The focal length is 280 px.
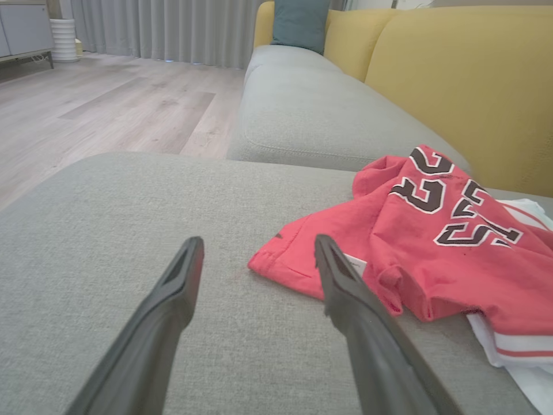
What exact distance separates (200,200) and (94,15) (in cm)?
396.6

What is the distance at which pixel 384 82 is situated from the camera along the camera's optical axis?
49.88 inches

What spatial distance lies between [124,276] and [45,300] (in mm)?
54

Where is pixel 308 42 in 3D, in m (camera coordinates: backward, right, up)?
(-2.418, 0.264, 1.381)

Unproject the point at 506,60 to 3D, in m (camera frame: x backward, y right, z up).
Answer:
(-0.664, 0.524, 0.336)

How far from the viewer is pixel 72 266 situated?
209mm

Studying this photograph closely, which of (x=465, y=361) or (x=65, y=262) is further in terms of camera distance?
(x=65, y=262)

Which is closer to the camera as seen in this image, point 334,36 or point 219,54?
point 334,36

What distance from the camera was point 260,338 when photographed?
7.18 inches

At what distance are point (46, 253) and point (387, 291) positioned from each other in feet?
0.895

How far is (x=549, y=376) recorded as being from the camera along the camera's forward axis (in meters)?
0.187

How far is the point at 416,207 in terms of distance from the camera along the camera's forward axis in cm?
28.1

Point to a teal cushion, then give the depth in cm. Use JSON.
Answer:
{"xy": [300, 23], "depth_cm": 237.7}

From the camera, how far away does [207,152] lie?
4.285ft

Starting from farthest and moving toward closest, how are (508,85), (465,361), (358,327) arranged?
(508,85), (465,361), (358,327)

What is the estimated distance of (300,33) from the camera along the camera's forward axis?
2.392 metres

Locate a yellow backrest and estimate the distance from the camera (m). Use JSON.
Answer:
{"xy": [493, 86], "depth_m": 0.687}

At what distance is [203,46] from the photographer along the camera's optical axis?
3.265 m

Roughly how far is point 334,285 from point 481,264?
0.206 m
